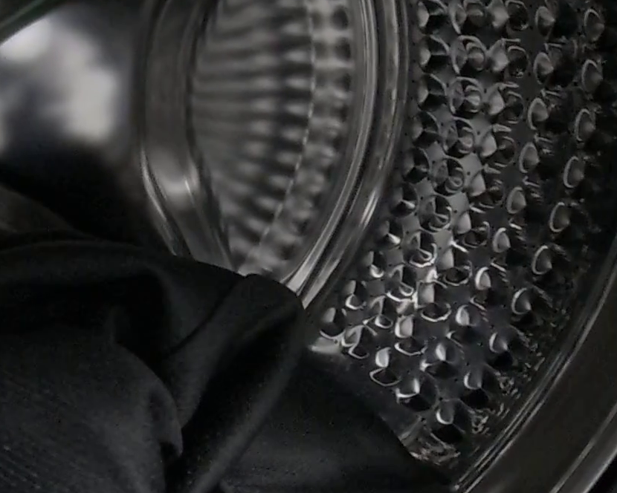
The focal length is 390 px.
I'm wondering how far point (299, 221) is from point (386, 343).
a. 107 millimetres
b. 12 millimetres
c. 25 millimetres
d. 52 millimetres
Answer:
a. 107 millimetres
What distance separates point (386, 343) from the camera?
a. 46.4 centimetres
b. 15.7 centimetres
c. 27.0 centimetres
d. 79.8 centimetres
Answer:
c. 27.0 centimetres
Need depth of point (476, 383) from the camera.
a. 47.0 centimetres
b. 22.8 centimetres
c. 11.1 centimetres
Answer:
b. 22.8 centimetres
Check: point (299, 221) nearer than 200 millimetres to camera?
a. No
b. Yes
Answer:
a. No
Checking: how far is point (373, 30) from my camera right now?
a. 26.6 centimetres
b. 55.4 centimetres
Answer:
a. 26.6 centimetres
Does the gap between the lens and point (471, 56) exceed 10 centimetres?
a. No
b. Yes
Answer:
b. Yes
